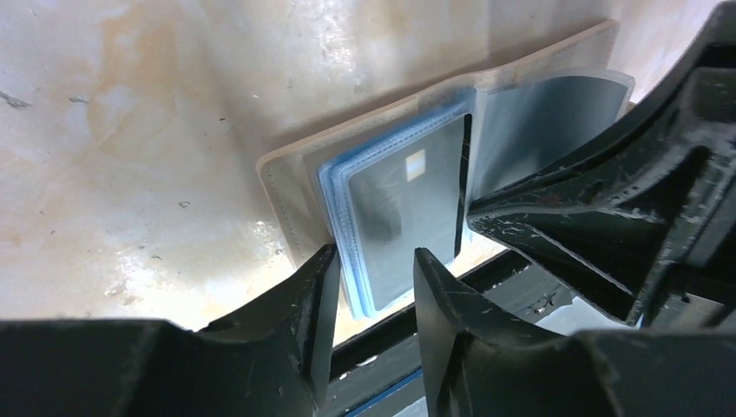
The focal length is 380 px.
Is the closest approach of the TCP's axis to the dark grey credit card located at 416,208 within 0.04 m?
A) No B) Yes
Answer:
B) Yes
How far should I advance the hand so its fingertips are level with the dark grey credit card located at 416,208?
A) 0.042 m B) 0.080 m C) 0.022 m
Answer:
C) 0.022 m
